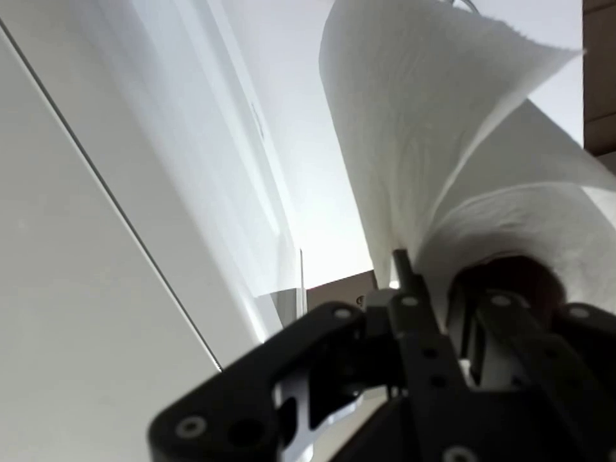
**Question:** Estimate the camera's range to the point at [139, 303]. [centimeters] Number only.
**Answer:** 28.1

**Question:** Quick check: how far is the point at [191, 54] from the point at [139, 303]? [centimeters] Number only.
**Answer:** 22.8

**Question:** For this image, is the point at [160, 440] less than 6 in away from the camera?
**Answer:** yes

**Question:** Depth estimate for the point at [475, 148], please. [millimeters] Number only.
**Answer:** 138

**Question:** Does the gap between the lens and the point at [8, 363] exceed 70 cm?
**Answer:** no

